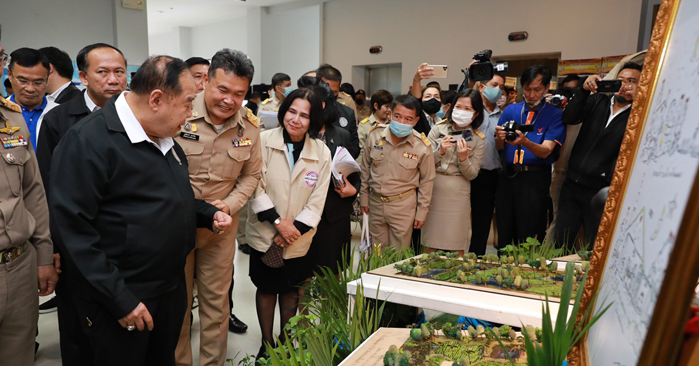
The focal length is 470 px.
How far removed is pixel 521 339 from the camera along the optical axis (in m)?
1.26

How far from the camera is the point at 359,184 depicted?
2.79m

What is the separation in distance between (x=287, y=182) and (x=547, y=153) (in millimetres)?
1769

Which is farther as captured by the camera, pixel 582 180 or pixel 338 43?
pixel 338 43

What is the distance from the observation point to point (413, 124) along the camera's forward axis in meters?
3.06

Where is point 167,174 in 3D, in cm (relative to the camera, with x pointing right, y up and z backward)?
(-59, 3, -153)

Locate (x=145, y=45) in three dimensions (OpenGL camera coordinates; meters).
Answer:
(-3.92, 2.64, -9.08)

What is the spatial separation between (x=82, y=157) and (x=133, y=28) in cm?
856

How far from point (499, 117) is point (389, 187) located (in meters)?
1.22

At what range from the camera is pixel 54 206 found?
55.0 inches

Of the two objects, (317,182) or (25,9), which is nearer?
(317,182)

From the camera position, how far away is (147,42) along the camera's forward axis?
902 centimetres

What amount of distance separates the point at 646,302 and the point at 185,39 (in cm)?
1597

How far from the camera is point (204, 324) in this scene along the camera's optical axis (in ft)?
7.36

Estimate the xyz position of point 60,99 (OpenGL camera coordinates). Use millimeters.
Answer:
(-1673, 482, -2732)

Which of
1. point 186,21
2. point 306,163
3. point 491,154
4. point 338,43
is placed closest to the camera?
point 306,163

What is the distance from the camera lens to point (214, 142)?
2087 mm

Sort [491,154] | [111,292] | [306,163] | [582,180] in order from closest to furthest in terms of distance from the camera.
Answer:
[111,292] → [306,163] → [582,180] → [491,154]

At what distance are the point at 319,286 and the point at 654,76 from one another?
167 cm

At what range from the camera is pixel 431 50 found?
28.1ft

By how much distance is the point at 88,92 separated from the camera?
7.19 feet

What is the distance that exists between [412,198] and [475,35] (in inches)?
225

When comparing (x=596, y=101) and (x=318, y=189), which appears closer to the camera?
(x=318, y=189)
